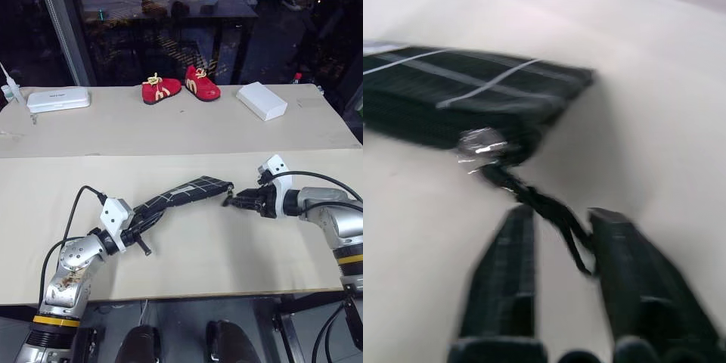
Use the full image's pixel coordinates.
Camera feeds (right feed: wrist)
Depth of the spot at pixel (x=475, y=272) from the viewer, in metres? 0.068
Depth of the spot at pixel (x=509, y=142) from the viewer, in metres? 0.106
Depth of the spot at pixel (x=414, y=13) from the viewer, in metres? 0.274
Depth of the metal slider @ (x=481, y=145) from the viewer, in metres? 0.108
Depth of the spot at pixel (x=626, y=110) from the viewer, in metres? 0.187
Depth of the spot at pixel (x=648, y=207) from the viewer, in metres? 0.154
